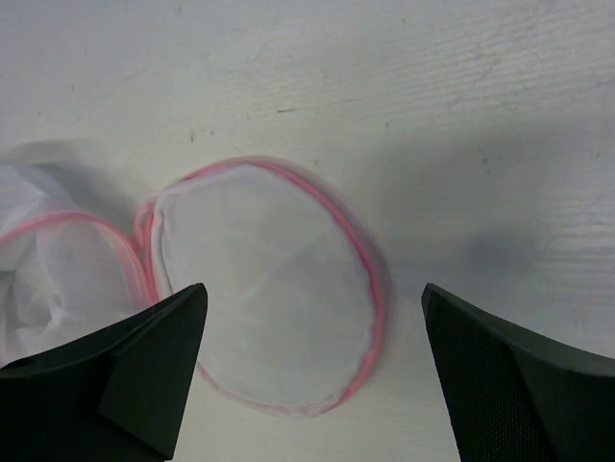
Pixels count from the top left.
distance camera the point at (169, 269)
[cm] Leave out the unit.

25.0

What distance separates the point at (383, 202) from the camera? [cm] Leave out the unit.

17.7

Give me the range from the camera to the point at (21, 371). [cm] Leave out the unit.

6.9

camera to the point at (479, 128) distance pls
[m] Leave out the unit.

0.152

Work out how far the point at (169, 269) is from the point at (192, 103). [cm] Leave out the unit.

10.8

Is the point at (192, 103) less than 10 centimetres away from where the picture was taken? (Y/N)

N

